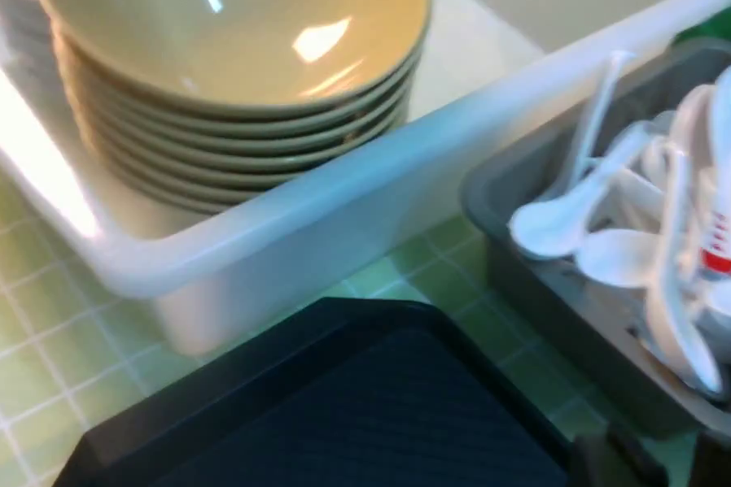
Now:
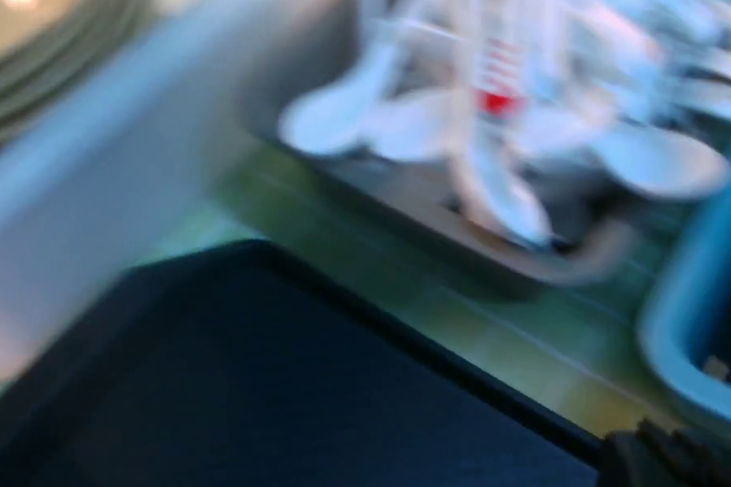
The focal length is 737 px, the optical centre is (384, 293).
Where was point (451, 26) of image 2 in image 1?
[662, 186]
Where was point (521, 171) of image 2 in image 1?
[697, 324]
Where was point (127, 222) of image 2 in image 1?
[337, 257]
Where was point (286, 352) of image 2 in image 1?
[434, 408]
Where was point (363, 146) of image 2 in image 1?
[565, 257]
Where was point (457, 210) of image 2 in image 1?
[637, 337]
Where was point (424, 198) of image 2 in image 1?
[606, 318]
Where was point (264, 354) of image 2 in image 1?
[415, 404]
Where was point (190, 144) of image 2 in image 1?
[408, 210]
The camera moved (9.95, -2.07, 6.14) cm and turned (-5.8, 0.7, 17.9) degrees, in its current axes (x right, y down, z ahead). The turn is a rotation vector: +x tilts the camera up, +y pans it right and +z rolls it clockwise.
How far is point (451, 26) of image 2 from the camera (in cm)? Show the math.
Match in image 1: (662, 186)
Lens distortion: small
Without the rotation = (662, 186) rotated by (5.8, -0.7, -17.9) degrees = (600, 29)
Parallax in x = 600 - 451 = 149 px
Pixels from centre = 600 - 384 = 216 px
Depth = (focal length × move right - pixels from centre × move ahead) / parallax = (737 × 9.95 - 216 × 6.14) / 149 = (7333.15 - 1326.24) / 149 = 6006.91 / 149 = 40.3 cm
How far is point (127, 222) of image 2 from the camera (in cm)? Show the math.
Match in image 1: (337, 257)
Lens distortion: small
Without the rotation = (337, 257) rotated by (5.8, -0.7, -17.9) degrees = (307, 201)
Parallax in x = 307 - 127 = 180 px
Pixels from centre = 307 - 384 = -77 px
Depth = (focal length × move right - pixels from centre × move ahead) / parallax = (737 × 9.95 - (-77) × 6.14) / 180 = (7333.15 - (-472.78)) / 180 = 7805.93 / 180 = 43.4 cm
